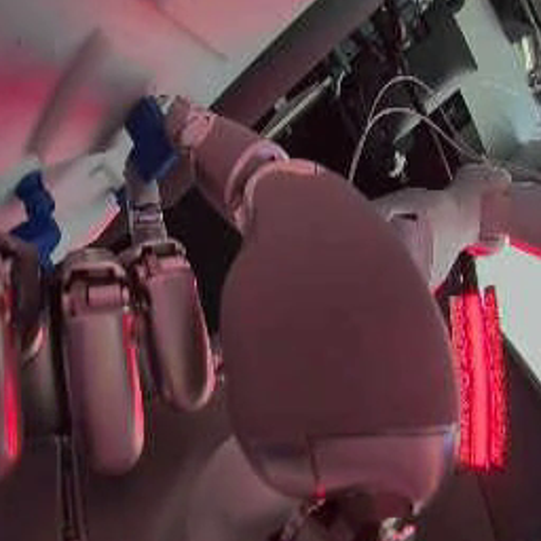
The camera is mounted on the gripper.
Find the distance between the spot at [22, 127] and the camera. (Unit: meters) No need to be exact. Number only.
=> 0.07
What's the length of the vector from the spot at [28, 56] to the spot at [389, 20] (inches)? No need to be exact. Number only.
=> 28
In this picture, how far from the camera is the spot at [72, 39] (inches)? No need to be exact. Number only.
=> 2
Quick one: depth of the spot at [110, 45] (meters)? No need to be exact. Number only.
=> 0.07
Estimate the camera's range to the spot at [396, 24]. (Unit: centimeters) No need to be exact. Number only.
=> 51
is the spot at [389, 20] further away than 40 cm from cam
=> Yes
